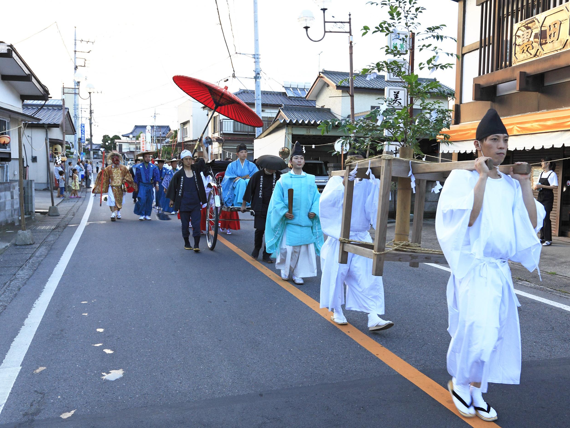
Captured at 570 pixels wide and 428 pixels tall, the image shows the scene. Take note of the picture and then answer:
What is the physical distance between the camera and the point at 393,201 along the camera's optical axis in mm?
15641

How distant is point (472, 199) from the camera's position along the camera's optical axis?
2.93m

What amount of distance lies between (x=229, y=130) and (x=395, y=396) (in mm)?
36246

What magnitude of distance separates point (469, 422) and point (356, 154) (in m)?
2.46

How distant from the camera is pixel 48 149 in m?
23.0

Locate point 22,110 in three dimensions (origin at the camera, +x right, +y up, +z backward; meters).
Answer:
(-10.13, 3.99, -20.02)

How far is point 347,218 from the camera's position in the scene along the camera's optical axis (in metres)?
4.29

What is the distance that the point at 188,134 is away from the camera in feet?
167

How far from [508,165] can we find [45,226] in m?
12.2

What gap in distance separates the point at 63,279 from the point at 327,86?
77.6 ft

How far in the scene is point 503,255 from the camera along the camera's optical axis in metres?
3.02

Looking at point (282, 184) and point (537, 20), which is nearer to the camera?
point (282, 184)

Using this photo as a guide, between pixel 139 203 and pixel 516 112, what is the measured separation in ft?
33.0

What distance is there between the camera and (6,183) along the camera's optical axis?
11.6 meters

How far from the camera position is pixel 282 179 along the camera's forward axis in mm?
6878

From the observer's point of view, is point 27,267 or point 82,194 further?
point 82,194

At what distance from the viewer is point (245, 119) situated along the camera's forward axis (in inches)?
419

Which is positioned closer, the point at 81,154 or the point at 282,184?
the point at 282,184

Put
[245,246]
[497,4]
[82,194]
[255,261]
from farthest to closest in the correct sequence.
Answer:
[82,194] → [497,4] → [245,246] → [255,261]

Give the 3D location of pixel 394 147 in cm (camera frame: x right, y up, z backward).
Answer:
(218, 133, -1011)

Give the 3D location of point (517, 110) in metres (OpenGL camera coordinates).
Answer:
(5.44, 2.42, -11.81)

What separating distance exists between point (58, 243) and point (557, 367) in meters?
8.92

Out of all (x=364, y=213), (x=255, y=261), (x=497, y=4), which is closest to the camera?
(x=364, y=213)
